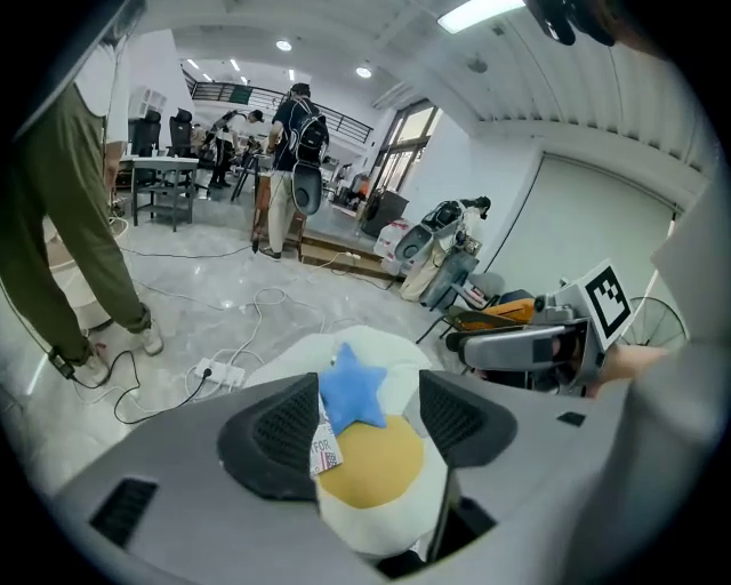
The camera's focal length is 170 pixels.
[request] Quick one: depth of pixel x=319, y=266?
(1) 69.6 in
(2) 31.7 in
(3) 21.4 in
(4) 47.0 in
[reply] (1) 69.6 in
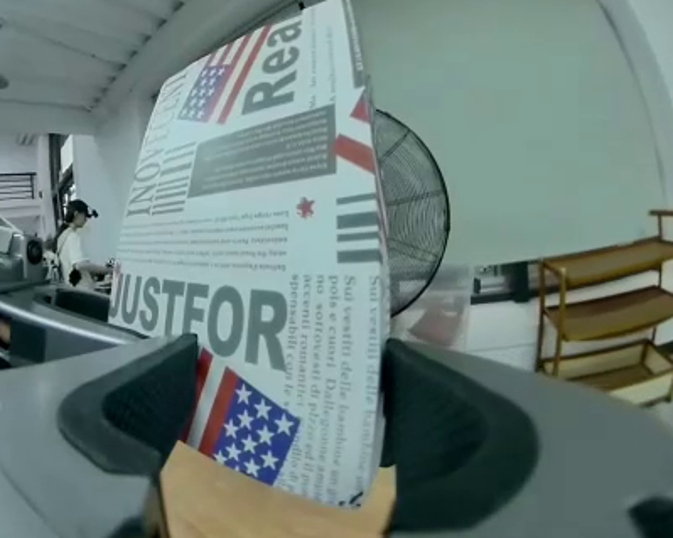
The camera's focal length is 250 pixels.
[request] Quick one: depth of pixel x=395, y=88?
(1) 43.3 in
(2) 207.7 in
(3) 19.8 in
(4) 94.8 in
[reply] (1) 43.3 in
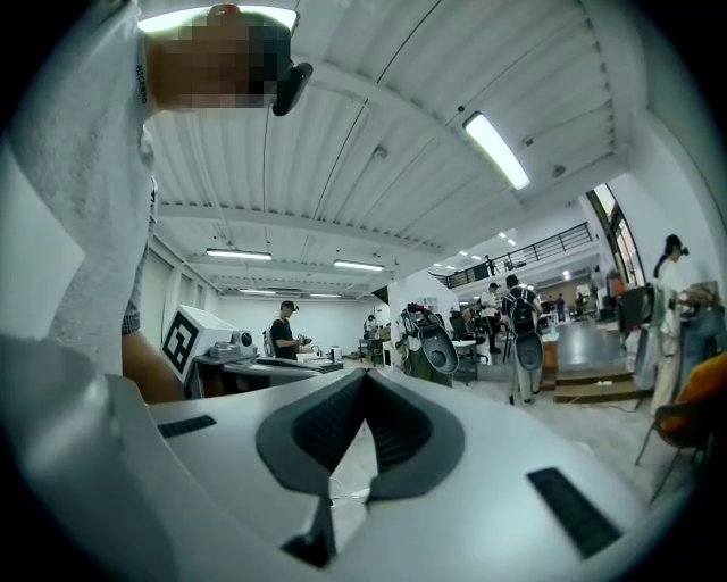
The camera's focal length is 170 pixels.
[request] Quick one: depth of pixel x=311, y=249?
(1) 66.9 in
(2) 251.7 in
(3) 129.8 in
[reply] (3) 129.8 in
